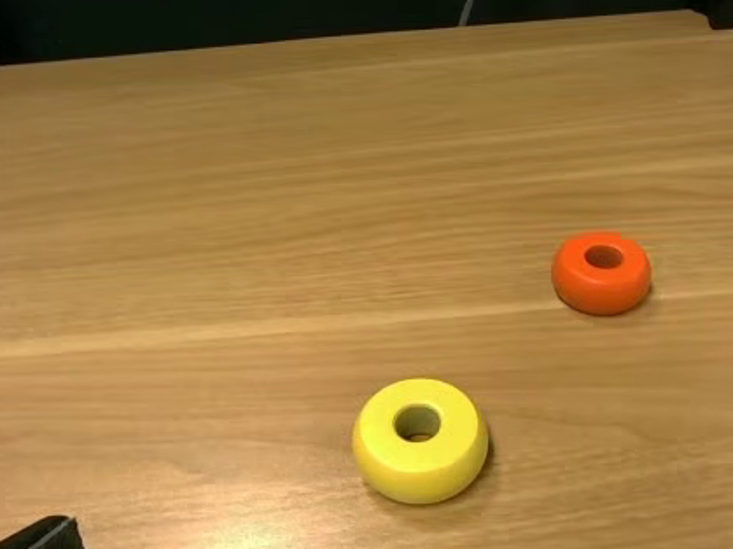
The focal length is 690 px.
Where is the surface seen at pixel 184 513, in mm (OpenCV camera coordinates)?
(-65, 85, 242)

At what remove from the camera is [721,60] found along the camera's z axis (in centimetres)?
49.1

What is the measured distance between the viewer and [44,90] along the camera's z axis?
55.4 cm

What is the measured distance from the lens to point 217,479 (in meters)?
0.251

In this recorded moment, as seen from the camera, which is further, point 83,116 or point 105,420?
point 83,116

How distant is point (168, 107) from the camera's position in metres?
0.508

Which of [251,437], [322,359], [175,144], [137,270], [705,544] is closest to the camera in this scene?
[705,544]

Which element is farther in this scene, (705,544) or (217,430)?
(217,430)

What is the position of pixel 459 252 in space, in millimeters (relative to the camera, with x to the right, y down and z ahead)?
(47, -11, 344)

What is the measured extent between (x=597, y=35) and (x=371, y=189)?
0.893 feet

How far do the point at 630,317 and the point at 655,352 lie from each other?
22 millimetres

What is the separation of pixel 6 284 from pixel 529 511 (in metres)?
0.284

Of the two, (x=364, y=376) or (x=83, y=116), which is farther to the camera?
(x=83, y=116)

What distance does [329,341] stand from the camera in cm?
30.3

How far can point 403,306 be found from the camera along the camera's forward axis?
31.6cm

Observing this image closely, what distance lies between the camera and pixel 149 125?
0.490 meters

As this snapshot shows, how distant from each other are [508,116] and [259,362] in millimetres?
252

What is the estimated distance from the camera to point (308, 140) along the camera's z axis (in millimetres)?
451

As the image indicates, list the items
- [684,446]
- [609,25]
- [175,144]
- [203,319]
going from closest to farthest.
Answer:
[684,446]
[203,319]
[175,144]
[609,25]

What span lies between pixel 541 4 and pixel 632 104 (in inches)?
8.11

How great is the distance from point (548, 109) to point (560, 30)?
0.462 feet

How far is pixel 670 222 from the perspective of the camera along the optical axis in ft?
1.135

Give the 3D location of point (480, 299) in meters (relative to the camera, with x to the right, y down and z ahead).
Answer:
(0.053, 0.012, 0.314)
